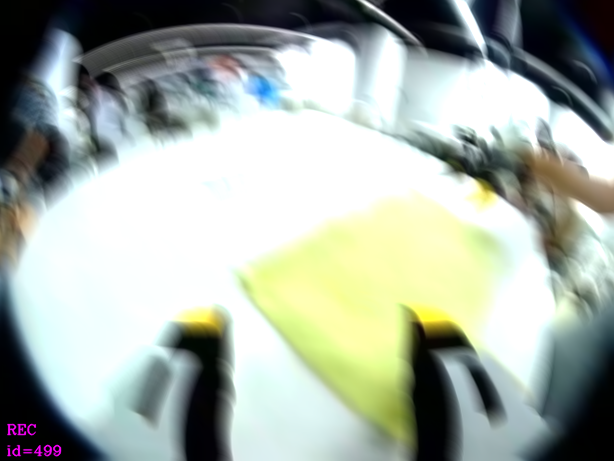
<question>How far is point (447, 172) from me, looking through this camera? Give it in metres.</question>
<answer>0.551m</answer>
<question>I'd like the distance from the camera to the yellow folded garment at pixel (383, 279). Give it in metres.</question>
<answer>0.199m</answer>
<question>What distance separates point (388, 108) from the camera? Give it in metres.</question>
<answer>3.582m</answer>
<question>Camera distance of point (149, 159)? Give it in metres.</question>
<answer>0.433m</answer>
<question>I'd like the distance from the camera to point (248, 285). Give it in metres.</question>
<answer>0.181m</answer>
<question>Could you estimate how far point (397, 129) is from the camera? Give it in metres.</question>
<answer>3.086m</answer>
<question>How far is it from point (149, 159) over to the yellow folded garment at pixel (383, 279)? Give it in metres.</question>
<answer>0.669m</answer>
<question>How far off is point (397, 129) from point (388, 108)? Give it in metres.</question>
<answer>0.932m</answer>
